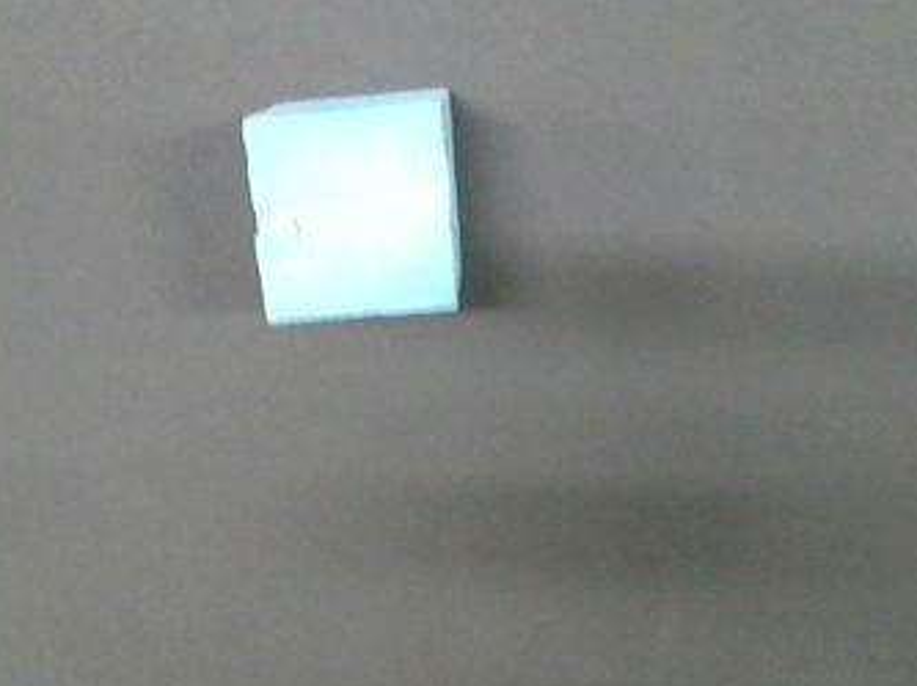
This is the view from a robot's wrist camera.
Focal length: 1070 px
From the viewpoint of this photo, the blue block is 31.7 centimetres away.
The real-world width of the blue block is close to 6.0 centimetres.
